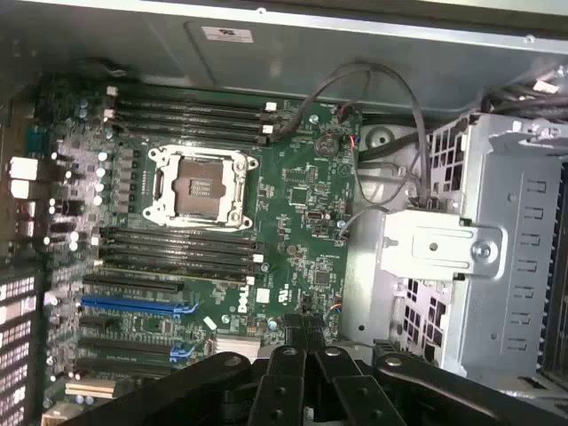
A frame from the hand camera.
<question>What's the distance to the surface at [117, 94] from the camera position in cm?</question>
<answer>32.8 cm</answer>
<question>Please determine whether the surface at [128, 185] is closer to the camera than the surface at [473, 392]. (yes/no)</question>
<answer>no</answer>
<question>What's the camera depth reading for the surface at [379, 294] in cm?</question>
<answer>33.0 cm</answer>
<question>Range to the surface at [254, 317] in cm?</question>
<answer>33.4 cm</answer>
<question>The surface at [17, 382] is further than the surface at [198, 390] by how much in cm?</question>
<answer>20.3 cm</answer>
